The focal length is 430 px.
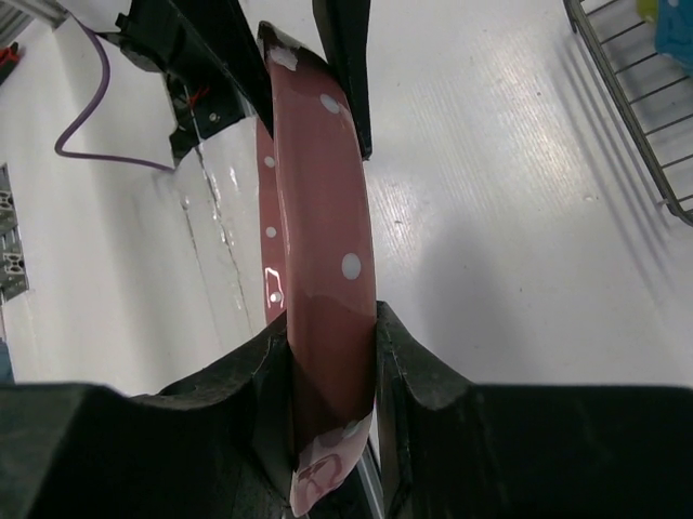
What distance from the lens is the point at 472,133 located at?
41.9 cm

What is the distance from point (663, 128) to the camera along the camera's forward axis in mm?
344

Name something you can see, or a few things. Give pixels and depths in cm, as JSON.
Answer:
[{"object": "plate", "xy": [319, 195], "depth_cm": 11.5}]

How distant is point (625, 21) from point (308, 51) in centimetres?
35.7

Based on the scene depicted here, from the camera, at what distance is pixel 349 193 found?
120 mm

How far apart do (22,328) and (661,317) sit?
90.0cm

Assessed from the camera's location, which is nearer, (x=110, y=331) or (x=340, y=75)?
(x=340, y=75)

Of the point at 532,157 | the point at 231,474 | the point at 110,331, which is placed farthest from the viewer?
the point at 110,331

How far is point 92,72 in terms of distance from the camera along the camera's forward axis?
2.217ft

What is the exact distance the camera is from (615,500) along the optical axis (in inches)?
1.12

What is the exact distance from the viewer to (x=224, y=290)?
0.536 m

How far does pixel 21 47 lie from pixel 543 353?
982mm

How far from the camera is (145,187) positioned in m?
0.609

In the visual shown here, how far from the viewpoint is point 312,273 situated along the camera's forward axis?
10.9cm

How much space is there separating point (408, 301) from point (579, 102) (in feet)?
0.798

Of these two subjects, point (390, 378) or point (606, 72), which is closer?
point (390, 378)

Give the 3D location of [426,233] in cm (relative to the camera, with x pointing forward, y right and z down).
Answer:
(43.3, 7.2, -2.4)

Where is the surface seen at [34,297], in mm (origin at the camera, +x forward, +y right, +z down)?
(708, -539, 69)
